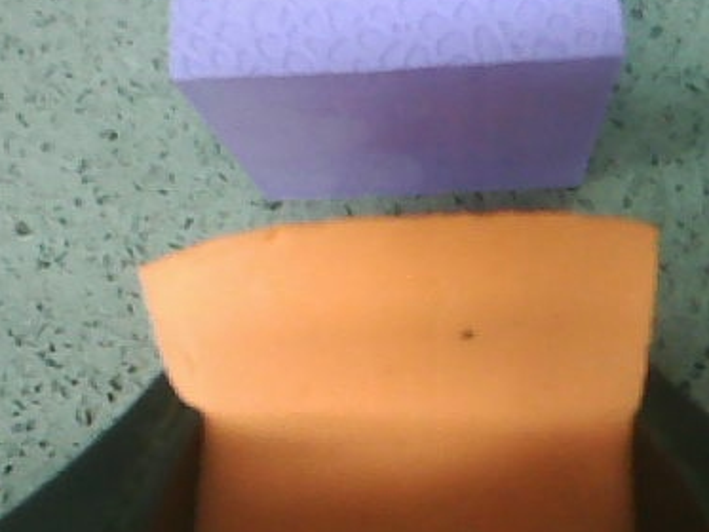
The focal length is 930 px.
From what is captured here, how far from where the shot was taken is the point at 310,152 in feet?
0.499

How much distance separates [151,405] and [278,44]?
0.162 feet

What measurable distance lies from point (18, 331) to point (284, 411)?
10.0 cm

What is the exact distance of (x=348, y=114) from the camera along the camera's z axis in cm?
13.6

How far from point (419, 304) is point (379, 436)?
1.4cm

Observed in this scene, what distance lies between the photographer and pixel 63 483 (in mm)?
89

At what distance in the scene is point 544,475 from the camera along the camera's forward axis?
97 mm

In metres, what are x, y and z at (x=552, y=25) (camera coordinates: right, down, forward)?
(0.025, -0.031, 0.117)

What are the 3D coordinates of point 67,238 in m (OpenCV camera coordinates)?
(-0.055, -0.006, 0.185)

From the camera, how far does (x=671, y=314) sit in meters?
0.165

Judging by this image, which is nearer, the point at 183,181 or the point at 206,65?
the point at 206,65

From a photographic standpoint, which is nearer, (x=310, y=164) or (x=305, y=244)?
(x=305, y=244)

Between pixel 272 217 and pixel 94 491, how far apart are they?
0.323 ft

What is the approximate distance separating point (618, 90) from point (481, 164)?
1.46 inches

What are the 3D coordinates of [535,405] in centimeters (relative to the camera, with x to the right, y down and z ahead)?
(1.9, 1.5, 9.7)

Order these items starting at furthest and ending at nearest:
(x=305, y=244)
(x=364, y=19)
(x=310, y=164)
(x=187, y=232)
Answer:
(x=187, y=232) > (x=310, y=164) > (x=364, y=19) > (x=305, y=244)

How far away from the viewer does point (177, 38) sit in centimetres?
12.5

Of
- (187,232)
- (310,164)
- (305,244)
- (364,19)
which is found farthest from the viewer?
(187,232)

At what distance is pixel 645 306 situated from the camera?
99mm

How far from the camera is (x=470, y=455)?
0.319ft

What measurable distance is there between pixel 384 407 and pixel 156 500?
24 millimetres

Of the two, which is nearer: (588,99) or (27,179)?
(588,99)

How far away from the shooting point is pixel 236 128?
14.1 centimetres
